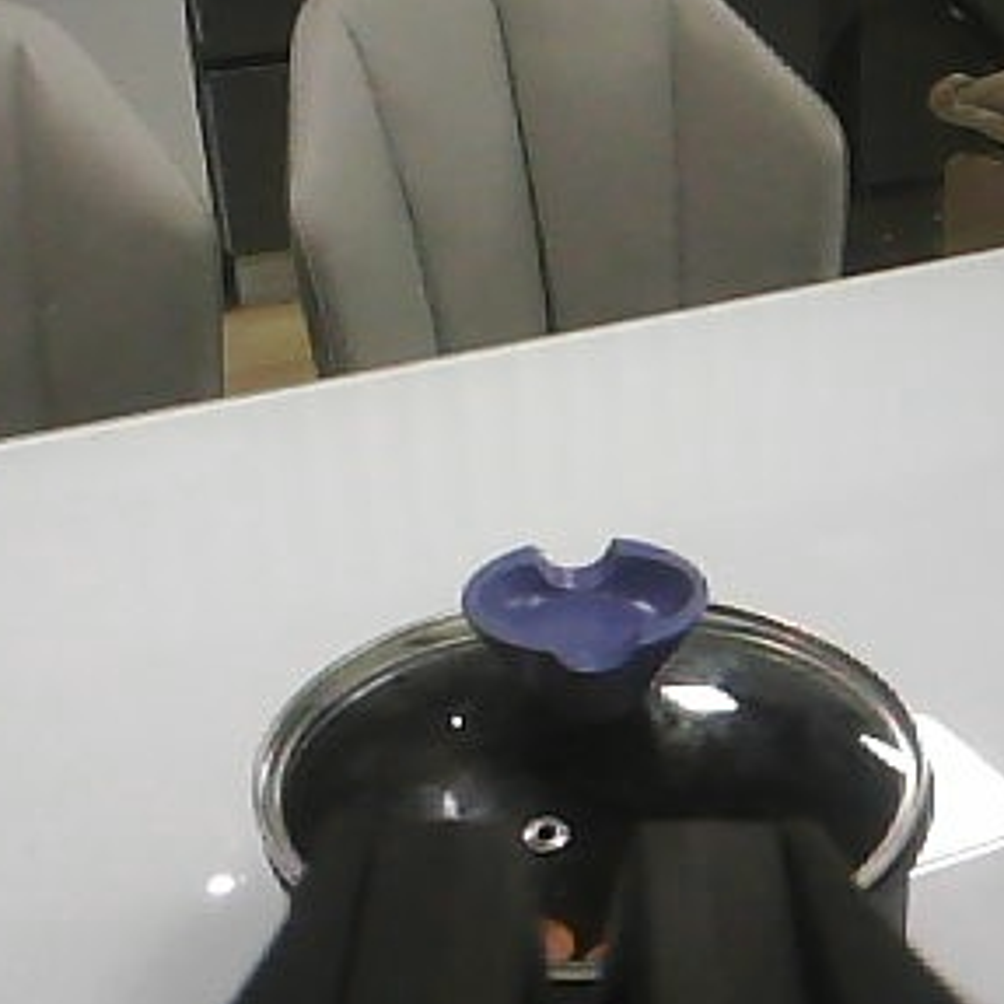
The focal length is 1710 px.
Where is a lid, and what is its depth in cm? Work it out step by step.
Location: (757, 718)
Opposite edges: (257, 805), (928, 779)
Apparent span = √((928 - 257)² + (805 - 779)²) = 672 px
True span ≈ 16.8 cm
Depth = focal length × true span / apparent span = 1710 × 16.8 / 672 = 42.8 cm
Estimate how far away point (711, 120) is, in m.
1.43
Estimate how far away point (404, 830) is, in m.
0.11
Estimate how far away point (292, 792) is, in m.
0.45
